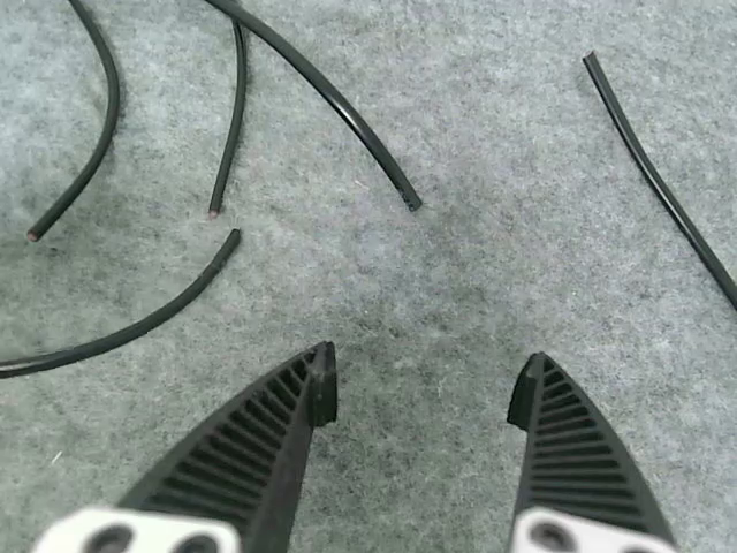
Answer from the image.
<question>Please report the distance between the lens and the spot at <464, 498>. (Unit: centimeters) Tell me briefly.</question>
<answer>Maybe 15.7 centimetres.</answer>
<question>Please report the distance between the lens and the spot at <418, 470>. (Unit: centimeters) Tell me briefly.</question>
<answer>Maybe 15.7 centimetres.</answer>
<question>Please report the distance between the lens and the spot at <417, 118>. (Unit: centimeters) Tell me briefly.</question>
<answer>Maybe 19.8 centimetres.</answer>
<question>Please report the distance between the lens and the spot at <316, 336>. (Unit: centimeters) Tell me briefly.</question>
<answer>Maybe 16.4 centimetres.</answer>
